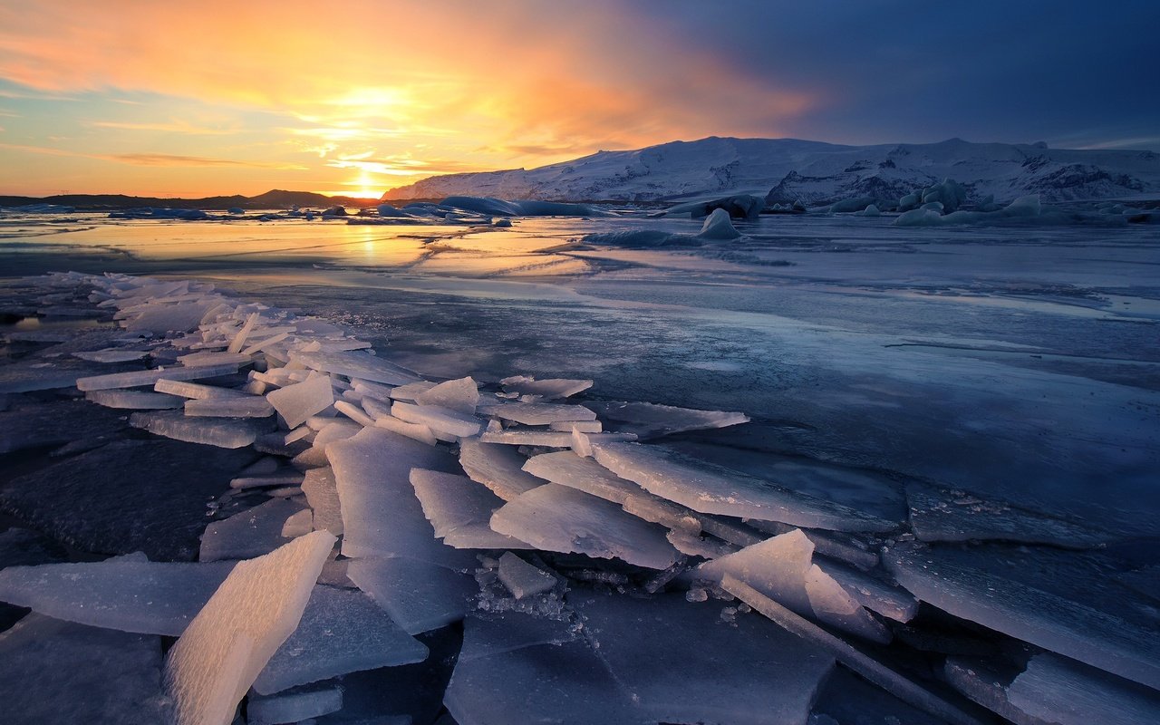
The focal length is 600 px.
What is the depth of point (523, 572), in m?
1.05
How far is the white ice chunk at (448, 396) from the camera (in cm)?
176.3
